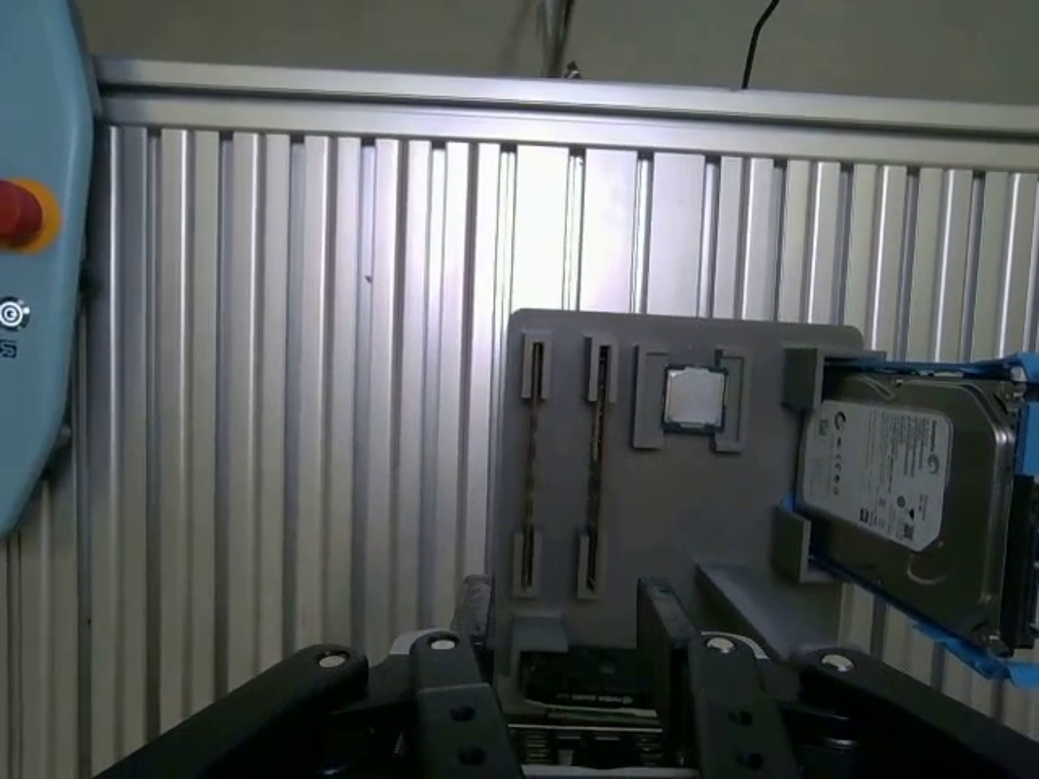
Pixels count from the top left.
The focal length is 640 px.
> Would the silver hard drive survive a crop that discards the right half of the image?
no
> If this shot were displayed unmirrored, unlike a selfie preview, is the silver hard drive on the right or left of the ram?
right
